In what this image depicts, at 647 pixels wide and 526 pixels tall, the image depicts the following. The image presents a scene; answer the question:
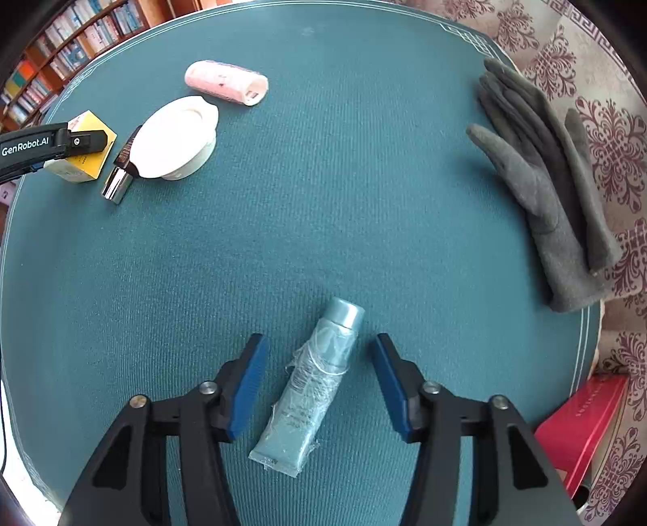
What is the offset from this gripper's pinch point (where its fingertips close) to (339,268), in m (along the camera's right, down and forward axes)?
(0.010, -0.041, 0.007)

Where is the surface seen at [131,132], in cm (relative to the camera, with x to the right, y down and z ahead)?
(-17.1, -13.2, 14.8)

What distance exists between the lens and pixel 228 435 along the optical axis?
65 mm

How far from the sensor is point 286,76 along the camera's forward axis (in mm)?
157

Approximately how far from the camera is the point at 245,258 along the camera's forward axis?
0.14 metres

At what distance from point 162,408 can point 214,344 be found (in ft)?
0.20

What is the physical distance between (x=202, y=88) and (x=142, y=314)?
179 millimetres

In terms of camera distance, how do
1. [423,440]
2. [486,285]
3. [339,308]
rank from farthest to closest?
[486,285] → [339,308] → [423,440]

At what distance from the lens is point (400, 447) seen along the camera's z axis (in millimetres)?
121

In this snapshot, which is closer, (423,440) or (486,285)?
(423,440)

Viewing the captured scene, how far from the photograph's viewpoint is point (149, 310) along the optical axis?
130 millimetres

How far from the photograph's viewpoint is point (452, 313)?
0.13m

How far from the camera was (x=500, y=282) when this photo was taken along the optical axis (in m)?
0.14

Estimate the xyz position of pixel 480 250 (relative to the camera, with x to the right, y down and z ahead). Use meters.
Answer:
(0.108, -0.018, 0.140)

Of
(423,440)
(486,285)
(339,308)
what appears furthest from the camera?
(486,285)

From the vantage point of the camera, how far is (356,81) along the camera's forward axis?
6.16 inches

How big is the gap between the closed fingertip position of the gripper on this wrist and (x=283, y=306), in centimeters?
2.9

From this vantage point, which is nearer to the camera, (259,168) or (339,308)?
(339,308)

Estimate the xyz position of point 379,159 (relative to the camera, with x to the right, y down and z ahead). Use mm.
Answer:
(41, -77, 147)

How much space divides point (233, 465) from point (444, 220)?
20.8 cm

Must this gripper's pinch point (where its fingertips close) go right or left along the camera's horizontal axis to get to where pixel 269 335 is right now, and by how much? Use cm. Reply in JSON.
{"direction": "left", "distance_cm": 2.8}

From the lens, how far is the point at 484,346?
13.1 centimetres

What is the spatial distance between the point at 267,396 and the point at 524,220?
8.89 inches

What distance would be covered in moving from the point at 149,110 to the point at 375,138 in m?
0.21

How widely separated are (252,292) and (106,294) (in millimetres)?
117

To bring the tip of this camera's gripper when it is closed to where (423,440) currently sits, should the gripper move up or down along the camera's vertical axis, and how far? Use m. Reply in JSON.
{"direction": "down", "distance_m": 0.017}
